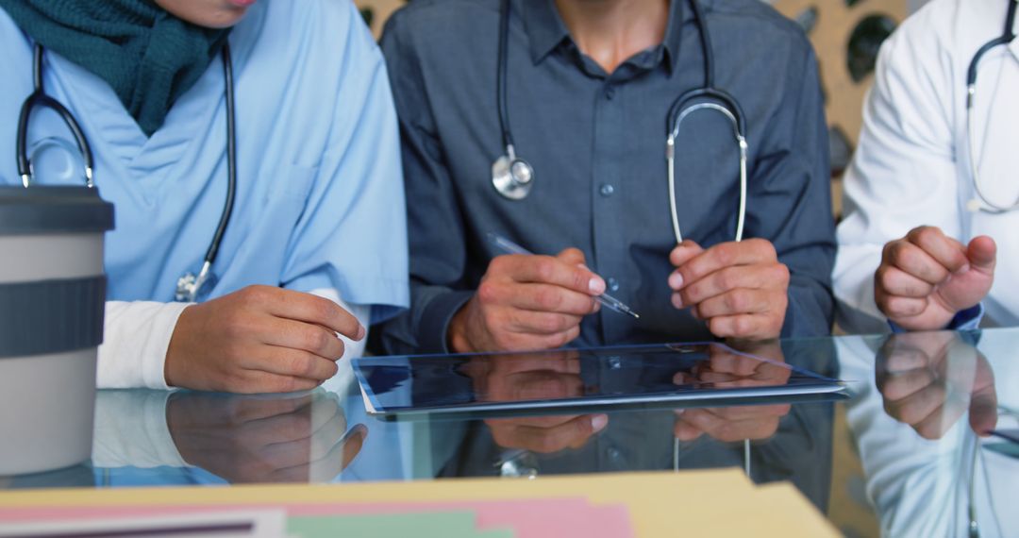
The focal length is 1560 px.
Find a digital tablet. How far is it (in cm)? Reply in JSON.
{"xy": [581, 379], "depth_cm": 79.1}
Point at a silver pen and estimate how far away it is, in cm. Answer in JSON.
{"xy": [524, 251], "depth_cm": 102.4}
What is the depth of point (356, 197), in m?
1.024
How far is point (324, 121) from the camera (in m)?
1.025
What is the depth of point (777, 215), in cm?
114.7
